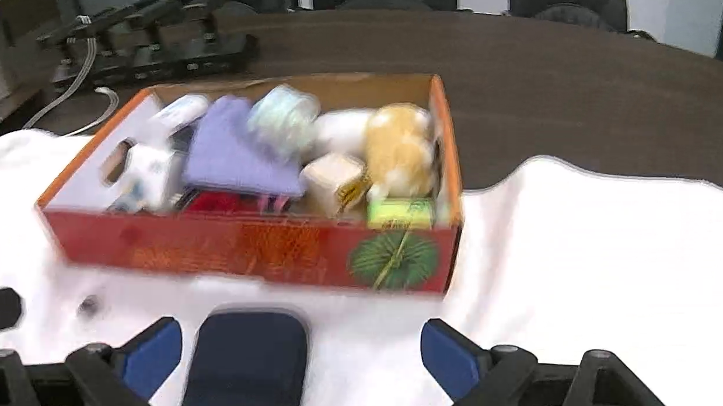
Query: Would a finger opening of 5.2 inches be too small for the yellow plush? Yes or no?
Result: No
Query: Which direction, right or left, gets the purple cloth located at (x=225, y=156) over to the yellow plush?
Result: right
